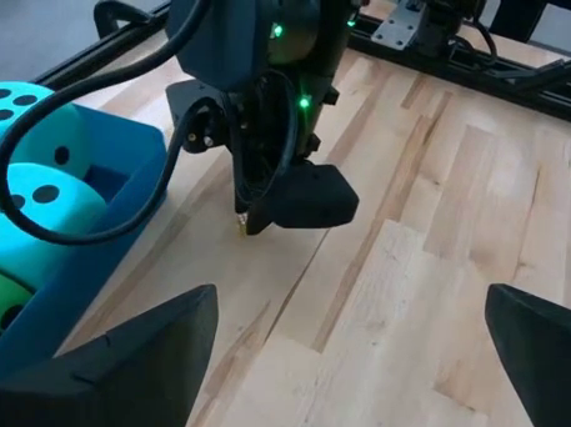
sideways move needed to align with the blue tray near x=134, y=187 (cm)?
16.1 centimeters to the left, approximately.
Along the approach direction, how far is the blue tray near x=134, y=187 past the fingertips (cm)?
22.2 centimeters or so.
